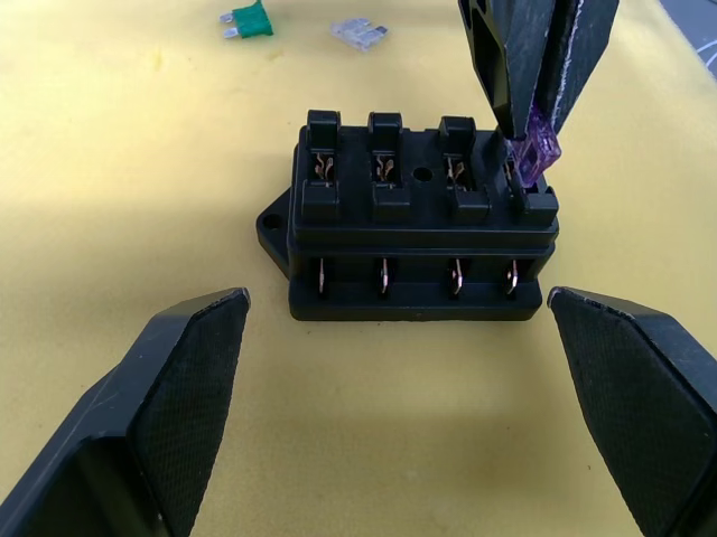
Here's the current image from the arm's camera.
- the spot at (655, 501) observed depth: 6.6 centimeters.
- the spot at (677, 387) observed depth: 6.2 centimeters.
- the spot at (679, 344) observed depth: 6.8 centimeters.
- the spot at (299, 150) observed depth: 11.4 centimeters.
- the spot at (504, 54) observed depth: 8.9 centimeters.
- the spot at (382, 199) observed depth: 10.0 centimeters.
